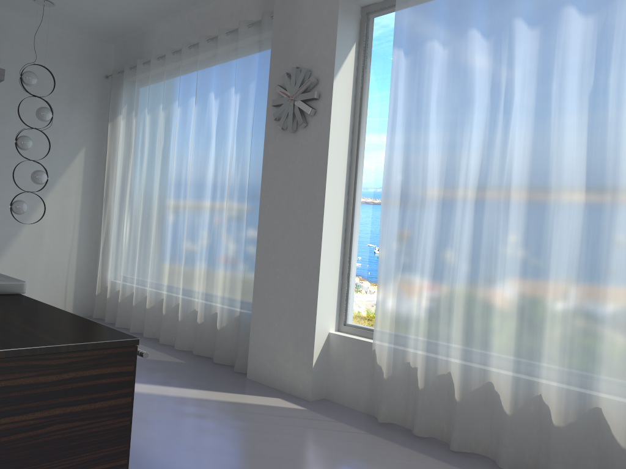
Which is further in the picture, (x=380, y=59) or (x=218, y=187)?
(x=218, y=187)

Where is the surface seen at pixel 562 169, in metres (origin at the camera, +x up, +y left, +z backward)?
(0.35, -1.34, -2.91)

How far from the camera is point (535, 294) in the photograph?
2.94 m

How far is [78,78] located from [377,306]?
5.08 meters

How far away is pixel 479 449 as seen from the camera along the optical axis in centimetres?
314

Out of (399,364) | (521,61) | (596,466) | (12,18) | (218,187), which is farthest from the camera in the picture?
(12,18)

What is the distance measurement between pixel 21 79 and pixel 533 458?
5.75 meters

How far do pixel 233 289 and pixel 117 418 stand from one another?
128 inches

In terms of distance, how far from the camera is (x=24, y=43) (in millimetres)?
6252

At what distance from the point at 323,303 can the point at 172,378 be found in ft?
4.56

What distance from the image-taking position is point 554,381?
2830mm

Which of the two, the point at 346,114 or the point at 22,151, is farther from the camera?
the point at 22,151

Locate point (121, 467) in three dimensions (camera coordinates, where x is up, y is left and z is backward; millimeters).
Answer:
(-695, 569, -1616)

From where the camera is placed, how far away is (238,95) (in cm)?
489

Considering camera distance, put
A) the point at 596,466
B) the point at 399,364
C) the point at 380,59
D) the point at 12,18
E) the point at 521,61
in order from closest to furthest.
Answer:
the point at 596,466
the point at 521,61
the point at 399,364
the point at 380,59
the point at 12,18

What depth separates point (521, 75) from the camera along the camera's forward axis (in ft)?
10.1

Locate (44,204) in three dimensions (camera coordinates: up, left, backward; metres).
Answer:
(0.32, 2.91, -5.87)

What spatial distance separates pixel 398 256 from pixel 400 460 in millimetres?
1245

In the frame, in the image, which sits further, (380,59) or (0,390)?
(380,59)

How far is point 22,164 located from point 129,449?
18.5ft

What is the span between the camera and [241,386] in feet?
13.9

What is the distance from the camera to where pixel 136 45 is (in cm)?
657

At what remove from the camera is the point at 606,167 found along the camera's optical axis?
2.75m
